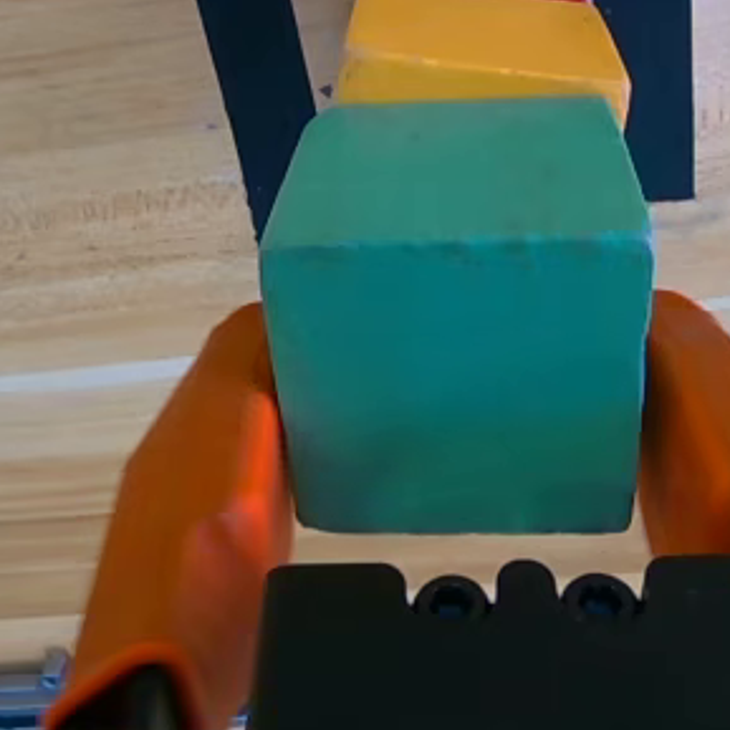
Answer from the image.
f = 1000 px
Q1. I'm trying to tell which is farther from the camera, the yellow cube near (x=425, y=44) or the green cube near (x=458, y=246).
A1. The yellow cube.

